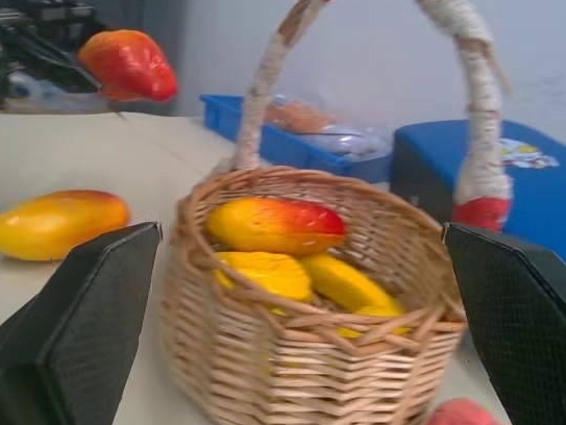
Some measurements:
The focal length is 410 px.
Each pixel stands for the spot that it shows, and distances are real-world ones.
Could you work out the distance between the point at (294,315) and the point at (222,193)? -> Approximately 15.4 cm
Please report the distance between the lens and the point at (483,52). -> Approximately 19.4 cm
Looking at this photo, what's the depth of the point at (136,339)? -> Approximately 8.3 cm
